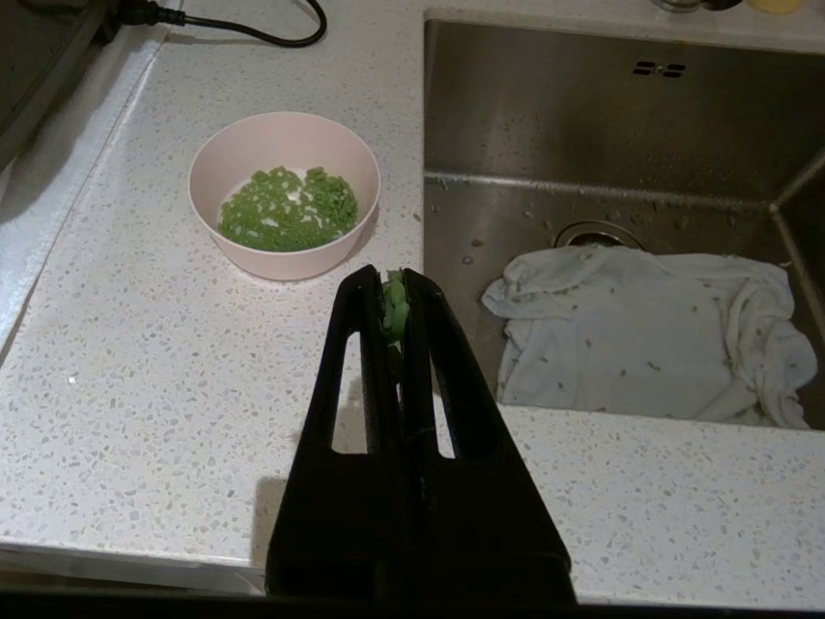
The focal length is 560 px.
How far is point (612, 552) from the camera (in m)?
0.269
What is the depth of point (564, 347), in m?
0.539
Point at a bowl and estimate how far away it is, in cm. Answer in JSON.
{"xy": [284, 194], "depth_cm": 37.8}
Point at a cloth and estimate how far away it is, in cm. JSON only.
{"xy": [652, 335], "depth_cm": 55.1}
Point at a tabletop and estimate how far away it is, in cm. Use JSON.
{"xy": [129, 413], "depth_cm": 30.0}
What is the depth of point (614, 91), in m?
0.555
